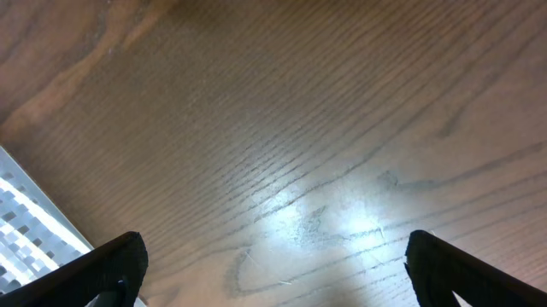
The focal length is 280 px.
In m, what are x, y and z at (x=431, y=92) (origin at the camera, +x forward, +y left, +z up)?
(0.186, -0.108, 0.040)

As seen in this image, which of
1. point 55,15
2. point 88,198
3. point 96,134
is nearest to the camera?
point 55,15

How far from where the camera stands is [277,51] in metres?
0.184

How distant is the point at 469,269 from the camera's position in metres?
0.068

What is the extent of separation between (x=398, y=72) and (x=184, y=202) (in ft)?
0.618

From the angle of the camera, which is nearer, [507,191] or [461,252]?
[461,252]

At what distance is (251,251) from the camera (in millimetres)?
241

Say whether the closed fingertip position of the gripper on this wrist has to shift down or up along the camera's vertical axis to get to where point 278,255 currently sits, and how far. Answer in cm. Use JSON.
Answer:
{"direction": "down", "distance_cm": 5.5}

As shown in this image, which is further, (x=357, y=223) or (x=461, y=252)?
(x=357, y=223)

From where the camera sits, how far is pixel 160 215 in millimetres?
235

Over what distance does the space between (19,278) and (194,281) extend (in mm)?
159

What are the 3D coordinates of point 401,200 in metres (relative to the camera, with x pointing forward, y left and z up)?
(0.214, -0.101, -0.038)

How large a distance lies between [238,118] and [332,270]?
0.155 m

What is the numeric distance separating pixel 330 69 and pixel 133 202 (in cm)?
19.0

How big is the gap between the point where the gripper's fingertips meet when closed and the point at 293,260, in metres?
0.159

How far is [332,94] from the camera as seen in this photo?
0.191m

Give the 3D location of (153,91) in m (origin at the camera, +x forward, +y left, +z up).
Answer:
(0.199, 0.085, 0.044)

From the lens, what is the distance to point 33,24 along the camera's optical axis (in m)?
0.189

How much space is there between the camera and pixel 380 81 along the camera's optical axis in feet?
0.609

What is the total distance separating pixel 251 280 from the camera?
25.2 centimetres

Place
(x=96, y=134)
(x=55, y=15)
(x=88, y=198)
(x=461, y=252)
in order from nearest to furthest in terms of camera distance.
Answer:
(x=461, y=252) → (x=55, y=15) → (x=96, y=134) → (x=88, y=198)

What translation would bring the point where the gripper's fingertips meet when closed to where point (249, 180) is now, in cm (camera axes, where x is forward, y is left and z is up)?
(12.3, 1.7, 1.3)

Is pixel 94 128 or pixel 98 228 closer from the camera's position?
pixel 94 128

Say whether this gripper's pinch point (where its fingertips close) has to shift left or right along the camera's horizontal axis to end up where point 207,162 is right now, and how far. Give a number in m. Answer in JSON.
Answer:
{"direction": "left", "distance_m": 0.049}

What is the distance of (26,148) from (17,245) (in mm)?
82

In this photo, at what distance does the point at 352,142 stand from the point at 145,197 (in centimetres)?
17.2

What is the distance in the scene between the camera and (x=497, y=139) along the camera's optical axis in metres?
0.193
